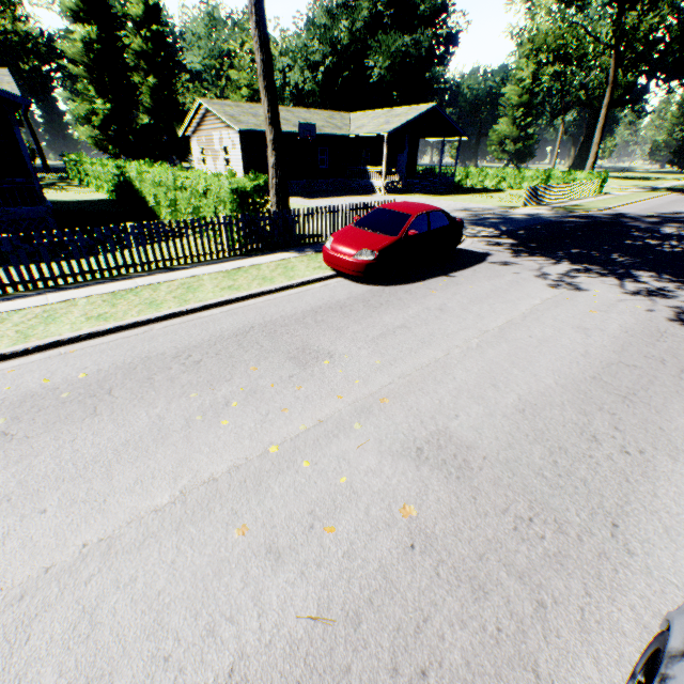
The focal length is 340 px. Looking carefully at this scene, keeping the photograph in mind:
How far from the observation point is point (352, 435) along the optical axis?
13.2ft

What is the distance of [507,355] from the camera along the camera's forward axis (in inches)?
224

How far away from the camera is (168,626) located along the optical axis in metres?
2.39

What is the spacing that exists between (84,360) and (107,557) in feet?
12.3

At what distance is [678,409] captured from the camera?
4.50 metres

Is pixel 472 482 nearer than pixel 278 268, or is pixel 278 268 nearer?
pixel 472 482

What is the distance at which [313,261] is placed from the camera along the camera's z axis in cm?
1031

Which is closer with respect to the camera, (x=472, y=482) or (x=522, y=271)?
(x=472, y=482)

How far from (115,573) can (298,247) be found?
34.5 feet

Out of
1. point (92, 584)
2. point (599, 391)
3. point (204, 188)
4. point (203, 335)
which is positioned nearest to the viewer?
point (92, 584)

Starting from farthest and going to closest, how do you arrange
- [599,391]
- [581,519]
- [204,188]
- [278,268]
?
[204,188], [278,268], [599,391], [581,519]

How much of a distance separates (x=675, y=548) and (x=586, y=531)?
0.69 meters

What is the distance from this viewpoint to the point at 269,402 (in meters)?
4.57

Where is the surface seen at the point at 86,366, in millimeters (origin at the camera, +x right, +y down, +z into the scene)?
(-3994, 375, 5336)

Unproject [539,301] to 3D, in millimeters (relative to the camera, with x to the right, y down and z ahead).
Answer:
(4507, -916, 7816)

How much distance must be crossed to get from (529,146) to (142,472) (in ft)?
316

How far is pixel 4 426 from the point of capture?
4.12m

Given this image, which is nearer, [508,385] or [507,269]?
[508,385]

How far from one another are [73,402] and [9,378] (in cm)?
143

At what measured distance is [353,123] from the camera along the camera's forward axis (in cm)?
3172

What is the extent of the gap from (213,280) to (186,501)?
255 inches

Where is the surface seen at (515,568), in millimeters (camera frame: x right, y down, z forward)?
(1397, 1819, 2752)

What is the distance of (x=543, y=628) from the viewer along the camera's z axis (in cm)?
240
